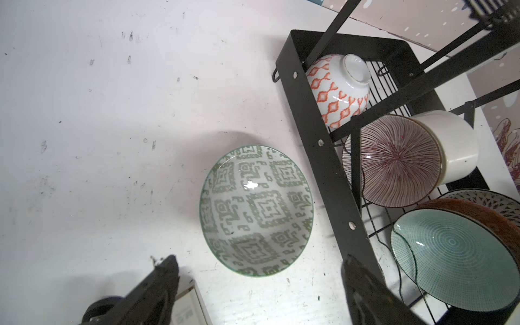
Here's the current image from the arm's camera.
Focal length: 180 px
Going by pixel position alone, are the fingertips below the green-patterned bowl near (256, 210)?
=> yes
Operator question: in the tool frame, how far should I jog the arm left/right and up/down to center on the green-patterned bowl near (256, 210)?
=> left: 1 millimetre / down: 67 millimetres
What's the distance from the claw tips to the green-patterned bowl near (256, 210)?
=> approximately 132 millimetres
